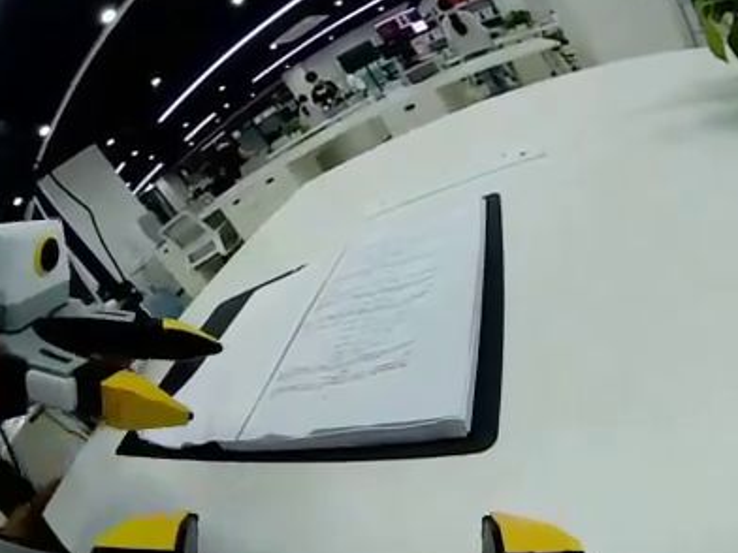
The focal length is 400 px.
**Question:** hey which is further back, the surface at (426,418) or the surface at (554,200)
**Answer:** surface at (554,200)

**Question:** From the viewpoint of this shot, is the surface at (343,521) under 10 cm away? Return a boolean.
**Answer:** False

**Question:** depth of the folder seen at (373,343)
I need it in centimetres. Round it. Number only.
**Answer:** 30

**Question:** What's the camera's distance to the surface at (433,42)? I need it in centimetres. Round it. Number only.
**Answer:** 425

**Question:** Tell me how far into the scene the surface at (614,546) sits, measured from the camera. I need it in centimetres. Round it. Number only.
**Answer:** 11

